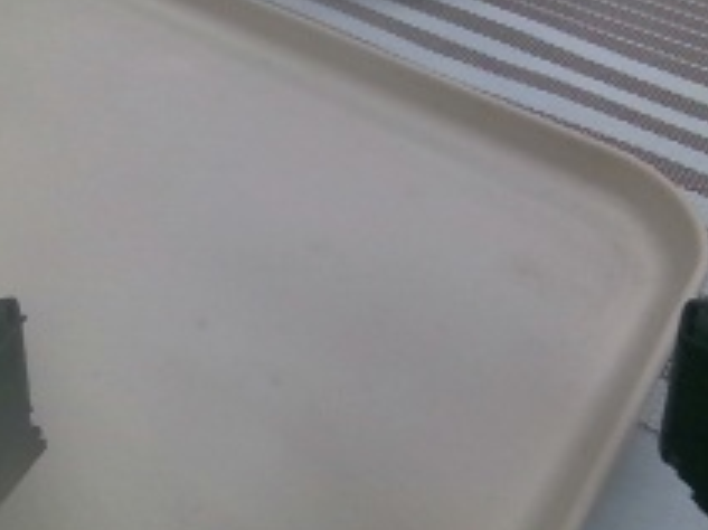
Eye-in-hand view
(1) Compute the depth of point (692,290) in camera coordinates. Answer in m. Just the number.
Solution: 0.177
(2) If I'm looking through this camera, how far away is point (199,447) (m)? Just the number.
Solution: 0.146
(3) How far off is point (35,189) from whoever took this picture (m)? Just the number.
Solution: 0.191
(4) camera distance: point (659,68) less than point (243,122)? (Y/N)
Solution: N.
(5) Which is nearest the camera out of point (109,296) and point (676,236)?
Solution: point (109,296)
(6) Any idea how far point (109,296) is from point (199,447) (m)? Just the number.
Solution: 0.046
